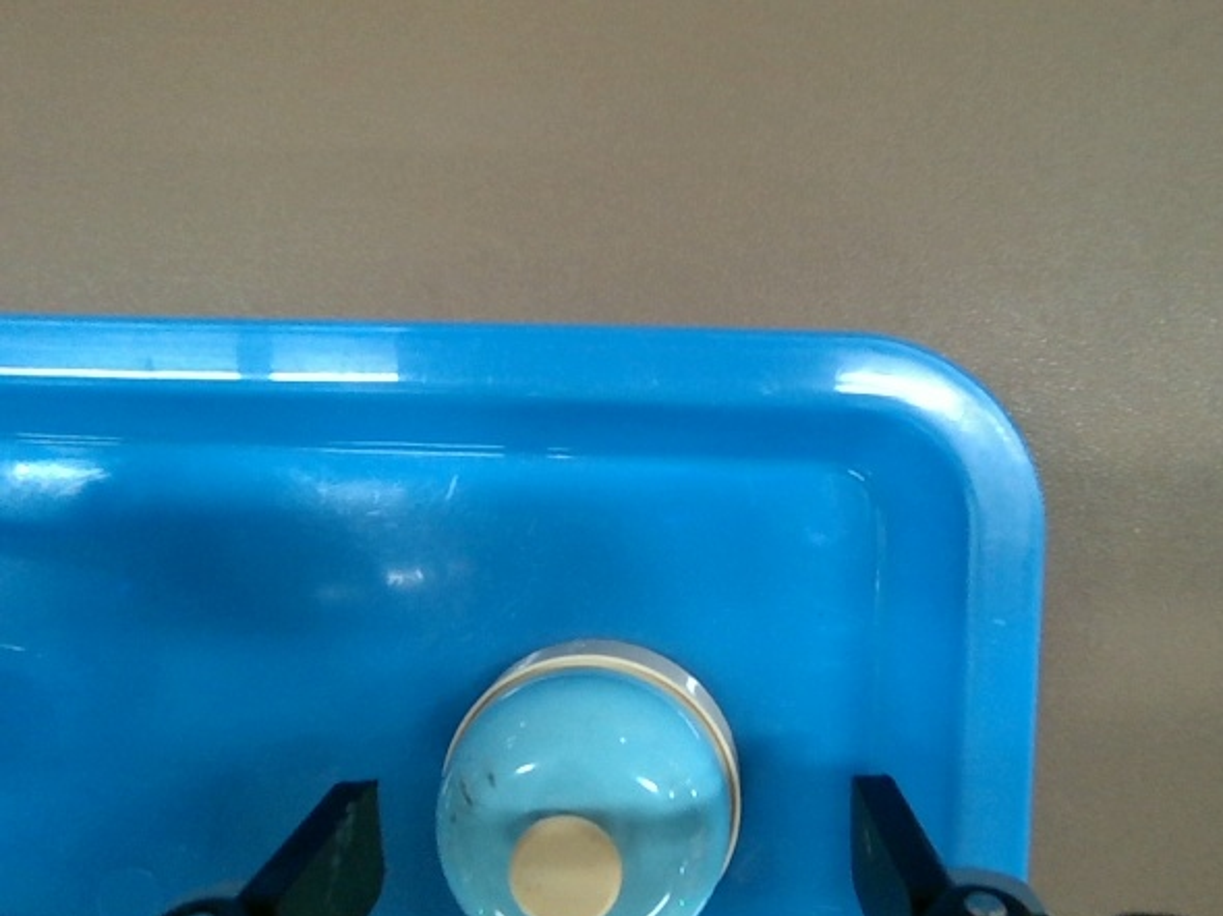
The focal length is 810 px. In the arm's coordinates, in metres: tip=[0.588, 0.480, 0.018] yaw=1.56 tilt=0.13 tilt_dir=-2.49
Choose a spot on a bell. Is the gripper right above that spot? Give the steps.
Bell: at (589, 807)
Where the gripper would land: (614, 792)
Gap right in the image ≈ -0.001 m
Gap up in the image ≈ 0.005 m
Image right, in the arm's axes = (cos(yaw), sin(yaw)) = (cos(1.56), sin(1.56)) = (0.011, 1.000)
Image up, in the arm's axes = (-sin(yaw), cos(yaw)) = (-1.000, 0.011)
Move = gap right × image right + gap up × image up = -0.001 × (0.011, 1.000) + 0.005 × (-1.000, 0.011) = (-0.005, -0.001) m
Goal = tip + move = (0.588, 0.480) + (-0.005, -0.001) = (0.583, 0.479) m
Length of the move = √((-0.005)² + (-0.001)²) = 0.005 m
Lined up (within 0.02 m)? 0.005 < 0.02, so yes
